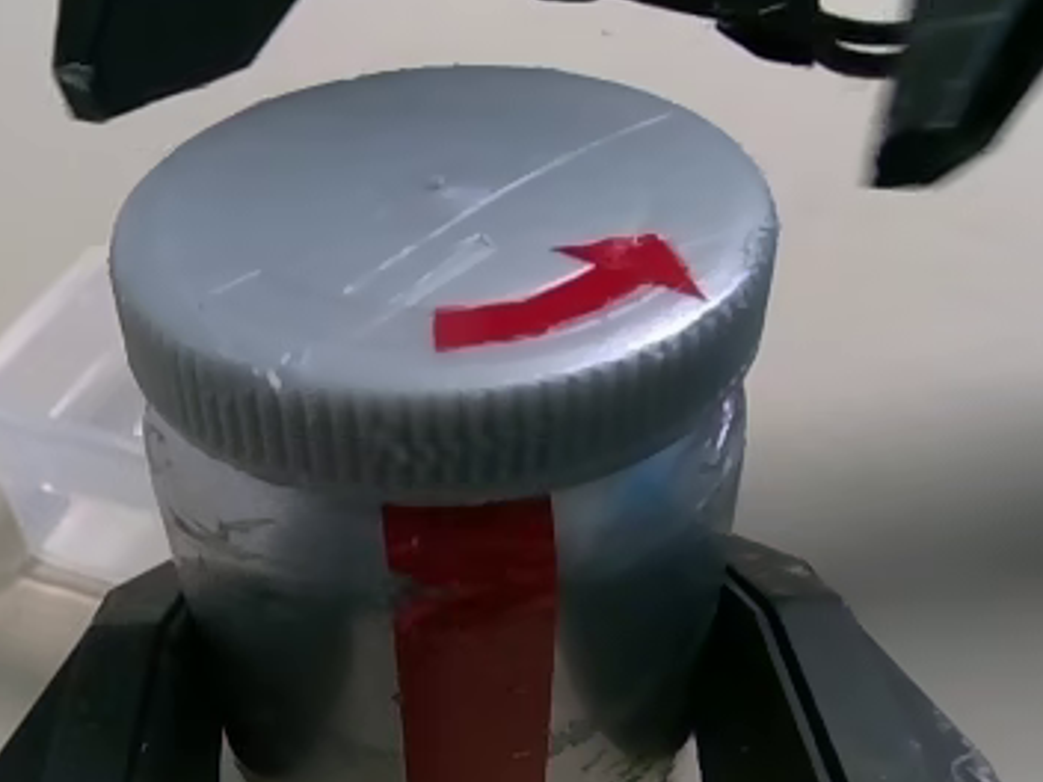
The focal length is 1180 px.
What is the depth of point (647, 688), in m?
0.099
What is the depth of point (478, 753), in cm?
9.3
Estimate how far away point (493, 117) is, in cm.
9.7
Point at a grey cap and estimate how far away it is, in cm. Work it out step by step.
Pixel: (454, 279)
Edges: (114, 284), (768, 284)
Apparent span = 768 - 114 = 654 px
True span: about 4.6 cm
Distance = focal length * true span / apparent span = 1180 * 4.6 / 654 = 8.3 cm
